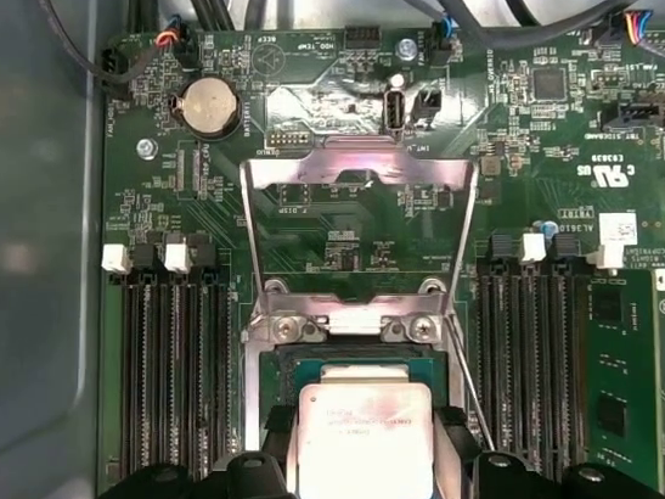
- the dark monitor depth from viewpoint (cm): Not in view
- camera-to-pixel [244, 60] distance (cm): 17.6
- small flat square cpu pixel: [364, 458]
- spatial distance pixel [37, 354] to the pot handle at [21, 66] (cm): No pot handle in this image
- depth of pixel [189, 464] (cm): 16.8
